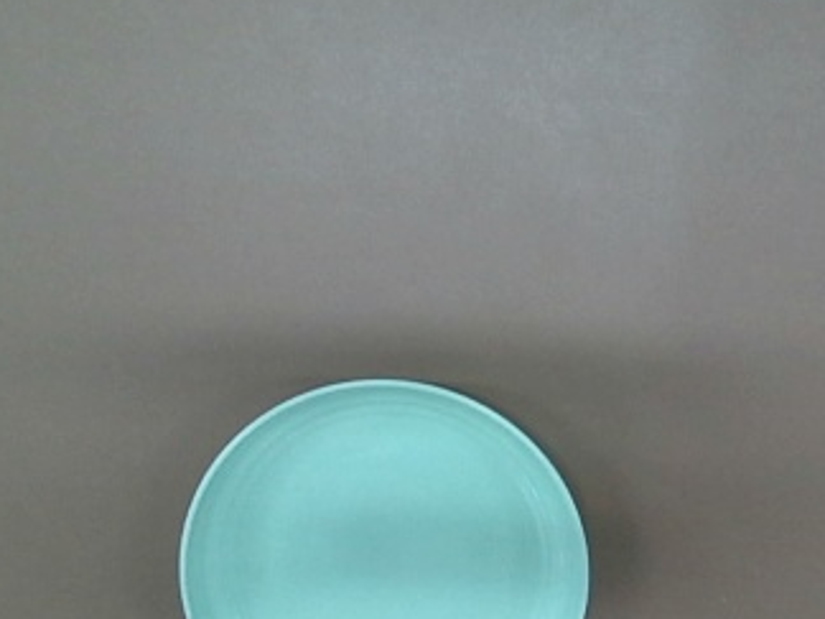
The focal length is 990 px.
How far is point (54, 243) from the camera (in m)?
0.470
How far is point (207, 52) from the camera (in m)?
0.454
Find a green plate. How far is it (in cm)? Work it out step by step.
Location: (388, 554)
Opposite edges: (182, 571), (586, 571)
Size in the image = 586 - 182 = 404 px
Actual size ~ 19.7 cm
Depth = focal length * actual size / size in the image = 990 * 19.7 / 404 = 48.3 cm
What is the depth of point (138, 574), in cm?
50.5
